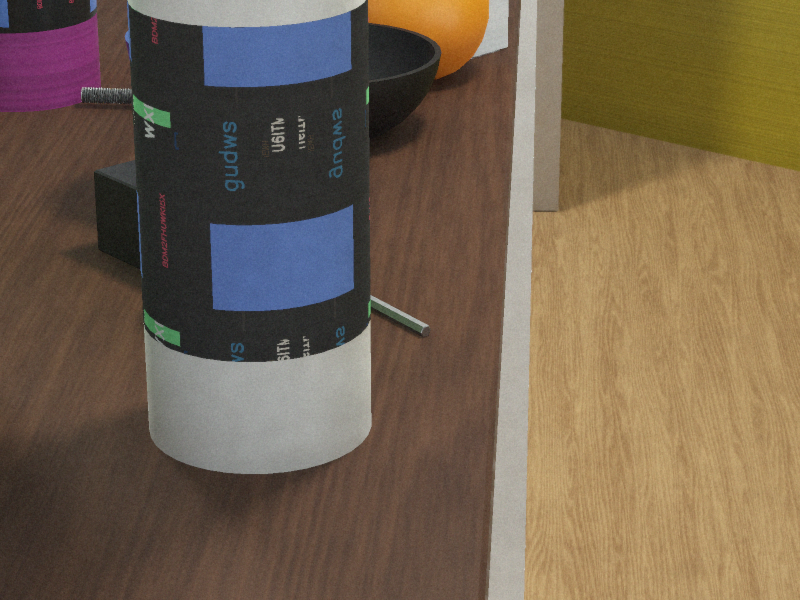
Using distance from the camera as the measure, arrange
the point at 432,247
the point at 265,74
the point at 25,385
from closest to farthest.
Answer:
the point at 265,74 < the point at 25,385 < the point at 432,247

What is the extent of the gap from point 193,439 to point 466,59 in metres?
0.44

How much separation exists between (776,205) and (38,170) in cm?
275.7

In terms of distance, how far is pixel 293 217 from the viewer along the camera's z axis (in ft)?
2.24

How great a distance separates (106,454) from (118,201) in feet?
0.58

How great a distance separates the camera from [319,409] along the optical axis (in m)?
0.71

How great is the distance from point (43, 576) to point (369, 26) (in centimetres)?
48.6

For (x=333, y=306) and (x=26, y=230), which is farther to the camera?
(x=26, y=230)

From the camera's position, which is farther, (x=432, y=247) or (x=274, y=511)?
(x=432, y=247)

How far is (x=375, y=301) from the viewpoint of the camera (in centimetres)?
83.8

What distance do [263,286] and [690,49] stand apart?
3248 mm

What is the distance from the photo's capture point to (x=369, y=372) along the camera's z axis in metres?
0.73

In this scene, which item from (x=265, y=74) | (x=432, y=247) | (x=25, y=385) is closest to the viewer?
(x=265, y=74)

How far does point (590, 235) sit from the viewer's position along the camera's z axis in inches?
138.03

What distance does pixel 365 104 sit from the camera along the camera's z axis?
2.280 feet

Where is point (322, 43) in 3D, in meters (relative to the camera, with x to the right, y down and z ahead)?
(-0.024, -0.078, 0.667)

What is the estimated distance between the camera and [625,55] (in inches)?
155.38

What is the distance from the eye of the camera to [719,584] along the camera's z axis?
2470 millimetres

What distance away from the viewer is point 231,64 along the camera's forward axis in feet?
2.17

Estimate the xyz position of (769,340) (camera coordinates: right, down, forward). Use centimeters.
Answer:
(52.7, 5.8, 311.2)

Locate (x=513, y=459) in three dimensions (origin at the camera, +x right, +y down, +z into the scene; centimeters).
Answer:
(8.0, 11.2, 153.3)

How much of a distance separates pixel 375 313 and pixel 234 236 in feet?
0.54

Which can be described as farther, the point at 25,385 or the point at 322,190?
the point at 25,385
